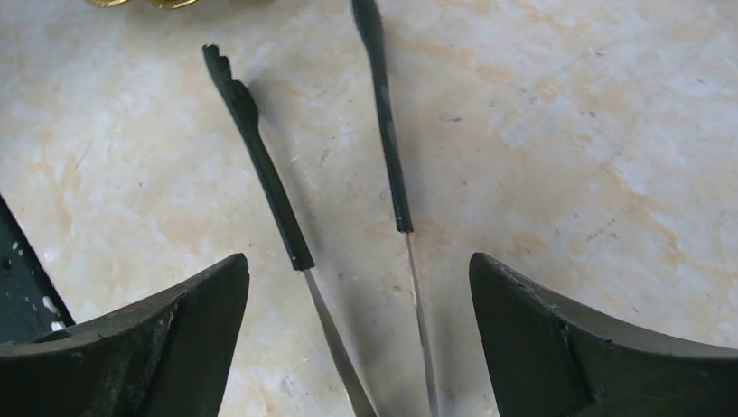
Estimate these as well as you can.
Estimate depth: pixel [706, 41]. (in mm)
183
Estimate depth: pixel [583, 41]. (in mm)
195
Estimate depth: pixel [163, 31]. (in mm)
252
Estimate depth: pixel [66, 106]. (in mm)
255
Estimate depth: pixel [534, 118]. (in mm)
192
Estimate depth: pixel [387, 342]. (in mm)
184
